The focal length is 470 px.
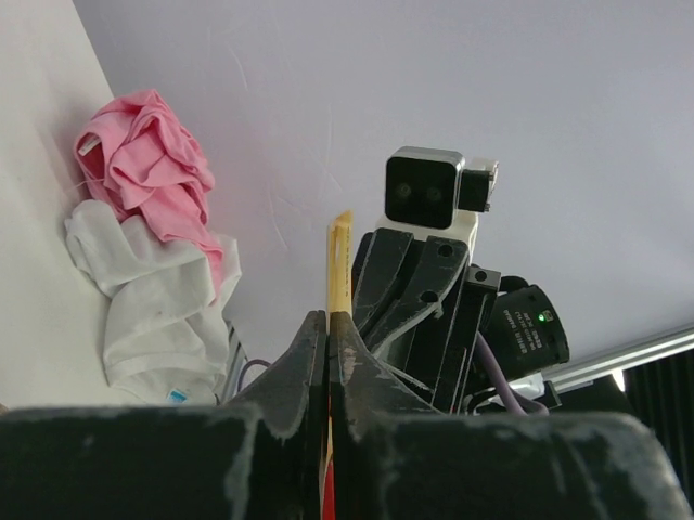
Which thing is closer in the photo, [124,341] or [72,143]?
[124,341]

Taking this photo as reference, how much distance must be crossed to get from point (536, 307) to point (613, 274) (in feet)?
2.044

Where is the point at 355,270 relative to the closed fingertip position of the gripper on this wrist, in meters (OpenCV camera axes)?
(0.010, -0.014, 0.101)

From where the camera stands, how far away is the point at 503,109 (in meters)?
0.721

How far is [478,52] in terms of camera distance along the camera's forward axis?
2.270 feet

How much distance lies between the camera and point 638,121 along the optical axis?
29.12 inches

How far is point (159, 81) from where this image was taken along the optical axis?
2.208 ft

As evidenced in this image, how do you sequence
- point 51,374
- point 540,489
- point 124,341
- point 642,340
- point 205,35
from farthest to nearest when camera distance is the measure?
point 642,340 > point 205,35 > point 124,341 > point 51,374 > point 540,489

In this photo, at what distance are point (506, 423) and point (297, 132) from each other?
2.342 ft

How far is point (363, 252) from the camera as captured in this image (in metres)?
0.259

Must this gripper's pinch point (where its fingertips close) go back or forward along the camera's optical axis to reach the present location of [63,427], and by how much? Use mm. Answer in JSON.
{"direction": "back", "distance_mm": 118}

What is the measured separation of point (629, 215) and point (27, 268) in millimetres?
843

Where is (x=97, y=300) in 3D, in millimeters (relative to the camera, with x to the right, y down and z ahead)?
(-226, 37, 414)

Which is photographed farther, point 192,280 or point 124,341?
point 192,280

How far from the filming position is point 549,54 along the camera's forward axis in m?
0.699

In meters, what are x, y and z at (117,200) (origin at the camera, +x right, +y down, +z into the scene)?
(-0.221, -0.057, 0.443)

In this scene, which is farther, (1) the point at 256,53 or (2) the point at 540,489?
(1) the point at 256,53

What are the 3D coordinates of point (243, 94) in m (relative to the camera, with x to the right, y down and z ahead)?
(-0.154, -0.245, 0.688)

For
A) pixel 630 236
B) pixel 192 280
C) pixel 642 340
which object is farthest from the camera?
pixel 642 340

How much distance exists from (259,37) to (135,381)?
500mm

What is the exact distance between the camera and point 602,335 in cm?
85.7

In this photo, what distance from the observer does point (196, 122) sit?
695 millimetres

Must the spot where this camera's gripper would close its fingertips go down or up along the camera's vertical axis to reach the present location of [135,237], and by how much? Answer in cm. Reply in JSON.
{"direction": "up", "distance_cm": 4.0}

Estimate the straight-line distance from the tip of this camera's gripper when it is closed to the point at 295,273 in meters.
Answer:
0.636

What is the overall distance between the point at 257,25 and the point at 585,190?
0.571 metres

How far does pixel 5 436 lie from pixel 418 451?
2.8 centimetres

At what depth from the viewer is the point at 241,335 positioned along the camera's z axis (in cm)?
80.6
